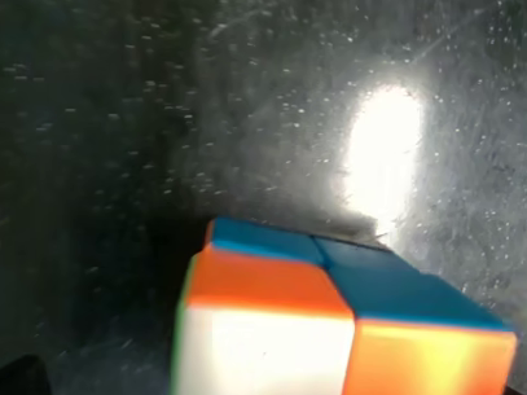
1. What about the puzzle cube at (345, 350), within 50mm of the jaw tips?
yes
